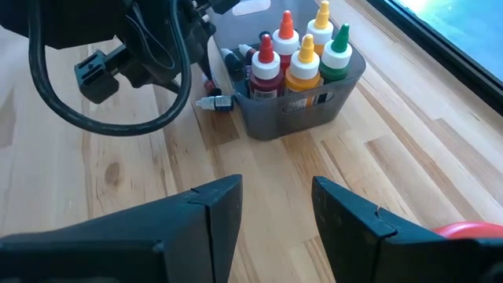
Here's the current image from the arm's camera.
Give the coordinates of the red-capped bottle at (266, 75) relative to where the fingertips meet when the gripper is closed, in centimeters, camera axes x right, y down, z forward. Answer: (-0.1, -8.0, 12.8)
